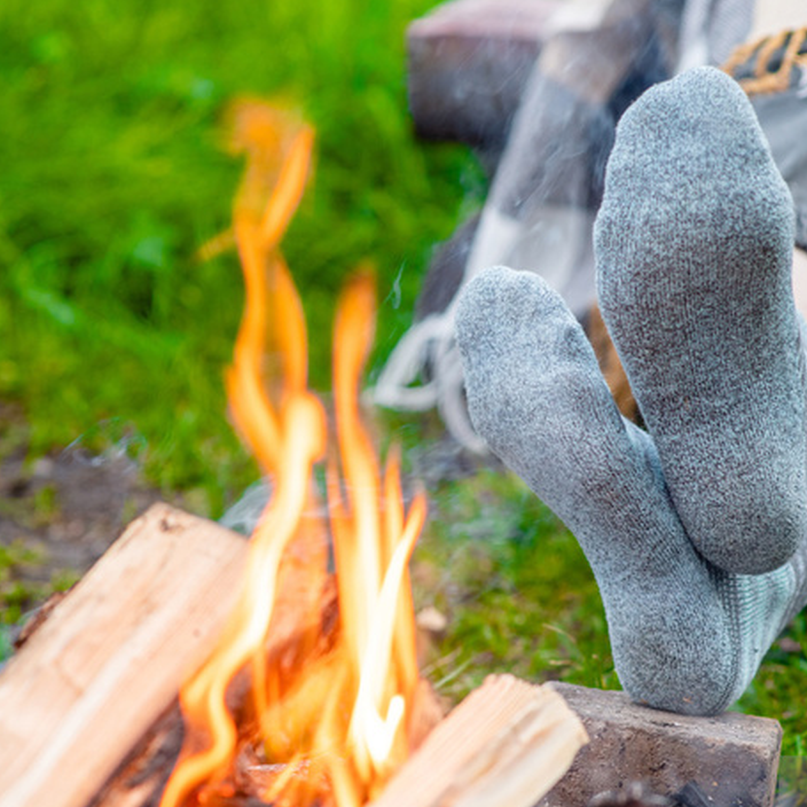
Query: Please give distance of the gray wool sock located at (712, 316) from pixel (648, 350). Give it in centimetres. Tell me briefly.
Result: Just about 3.6cm.
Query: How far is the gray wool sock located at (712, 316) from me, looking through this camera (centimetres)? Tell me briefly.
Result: Maybe 87.3cm.
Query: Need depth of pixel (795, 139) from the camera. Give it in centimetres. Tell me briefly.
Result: Roughly 110.0cm.
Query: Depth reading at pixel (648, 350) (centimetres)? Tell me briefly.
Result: 88.7cm.
